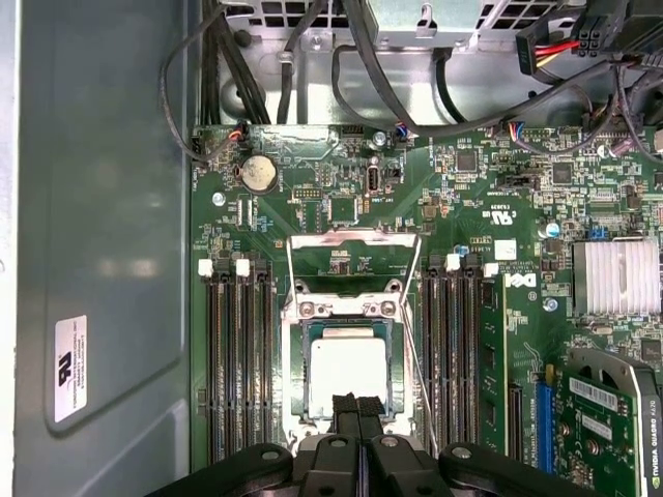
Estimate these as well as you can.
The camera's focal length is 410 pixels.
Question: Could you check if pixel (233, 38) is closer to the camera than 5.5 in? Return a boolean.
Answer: false

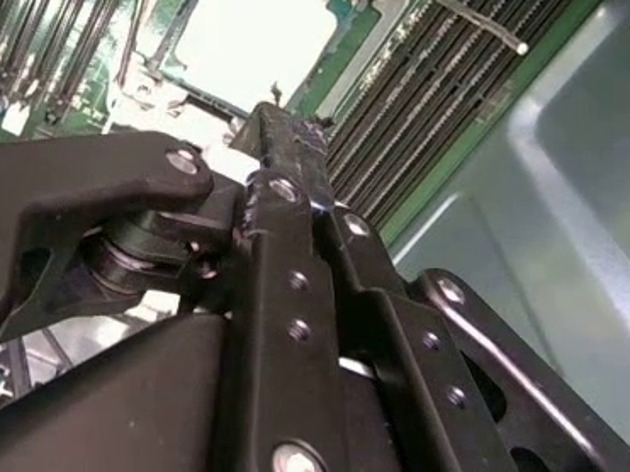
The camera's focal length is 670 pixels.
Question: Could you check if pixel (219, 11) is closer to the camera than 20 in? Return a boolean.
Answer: true

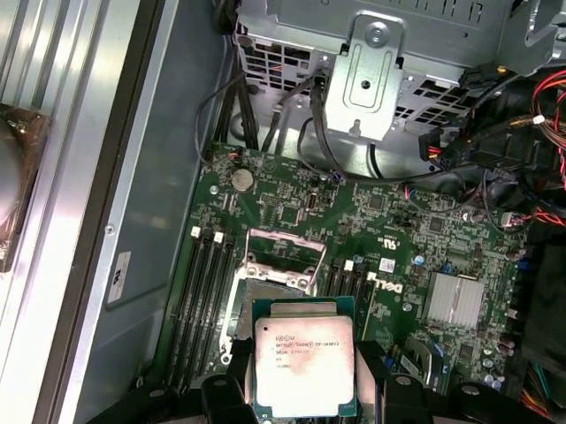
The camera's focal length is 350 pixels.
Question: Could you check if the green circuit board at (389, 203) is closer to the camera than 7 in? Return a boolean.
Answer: false

